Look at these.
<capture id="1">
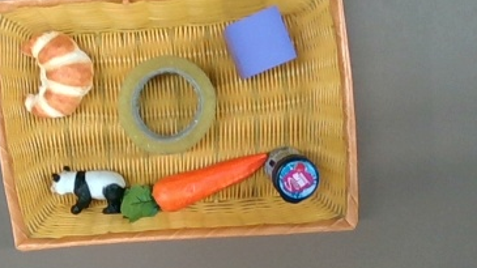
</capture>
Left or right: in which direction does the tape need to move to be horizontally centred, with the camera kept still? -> right
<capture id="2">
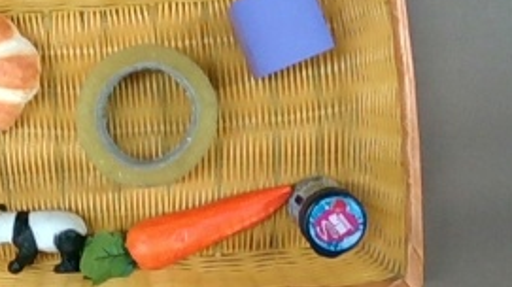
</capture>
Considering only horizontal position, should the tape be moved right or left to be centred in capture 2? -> right
